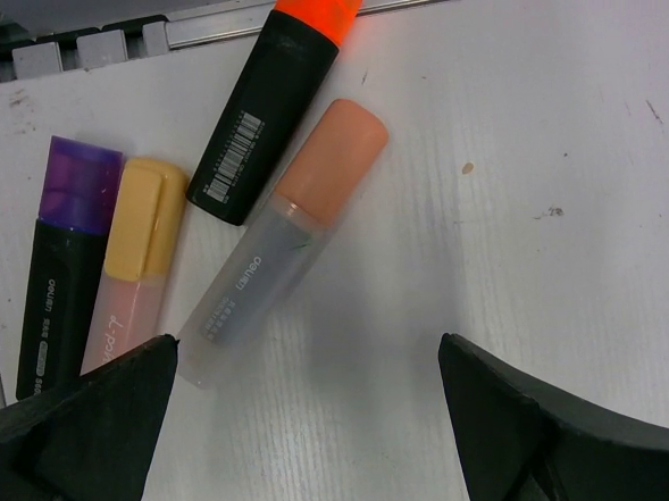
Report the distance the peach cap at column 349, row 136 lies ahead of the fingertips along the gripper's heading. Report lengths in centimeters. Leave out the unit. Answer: 5.5
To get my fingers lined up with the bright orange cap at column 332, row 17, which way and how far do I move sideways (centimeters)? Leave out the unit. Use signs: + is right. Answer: 0.7
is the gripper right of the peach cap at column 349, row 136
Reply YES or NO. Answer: NO
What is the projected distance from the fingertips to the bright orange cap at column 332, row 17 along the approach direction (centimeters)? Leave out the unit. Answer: 8.5
